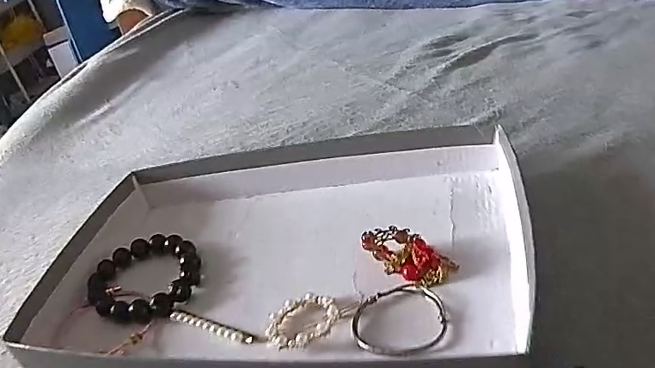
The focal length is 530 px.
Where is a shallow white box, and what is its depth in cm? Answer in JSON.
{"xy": [277, 223], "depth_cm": 35.8}
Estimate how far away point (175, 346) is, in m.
0.284
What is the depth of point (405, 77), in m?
0.506
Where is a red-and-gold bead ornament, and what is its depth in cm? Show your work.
Location: (410, 257)
Edge pixels: (372, 230), (440, 282)
Size in the image = √((440 - 372)² + (282 - 230)²) = 86 px
Physical size ≈ 4.9 cm
Depth = focal length · physical size / size in the image = 530 · 4.9 / 86 = 30.2 cm
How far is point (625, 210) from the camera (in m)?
0.300
